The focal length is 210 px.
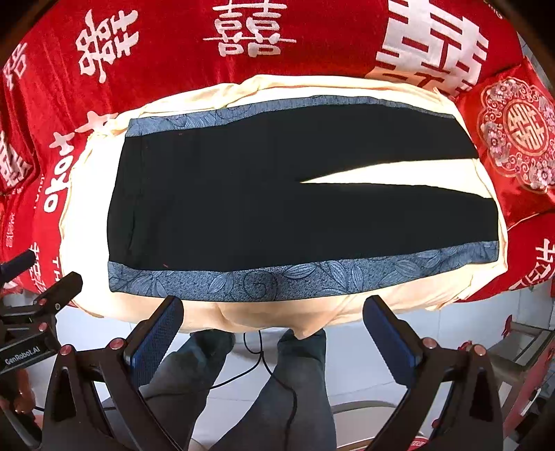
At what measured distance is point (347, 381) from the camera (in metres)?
0.80

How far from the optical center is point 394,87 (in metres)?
0.40

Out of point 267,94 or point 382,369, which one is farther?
point 382,369

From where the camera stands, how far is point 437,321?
787 millimetres

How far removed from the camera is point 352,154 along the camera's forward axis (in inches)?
14.29

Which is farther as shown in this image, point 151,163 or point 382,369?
point 382,369

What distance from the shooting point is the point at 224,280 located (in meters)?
0.34

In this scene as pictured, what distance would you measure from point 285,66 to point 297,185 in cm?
31.5

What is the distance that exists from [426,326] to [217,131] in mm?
1154

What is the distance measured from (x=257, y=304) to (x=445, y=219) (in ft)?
1.31

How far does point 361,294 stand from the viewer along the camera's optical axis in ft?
1.12

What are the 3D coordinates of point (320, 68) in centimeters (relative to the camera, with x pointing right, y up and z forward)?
(10.8, 40.1, 39.2)

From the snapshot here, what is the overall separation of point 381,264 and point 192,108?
21.29 inches

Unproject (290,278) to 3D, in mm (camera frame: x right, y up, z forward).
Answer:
(24, -68, 337)

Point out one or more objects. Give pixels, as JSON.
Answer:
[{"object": "cream cloth", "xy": [87, 208]}, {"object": "red embroidered cushion", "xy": [517, 139]}]

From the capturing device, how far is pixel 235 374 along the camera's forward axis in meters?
0.83

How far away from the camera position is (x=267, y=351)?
83.9 cm
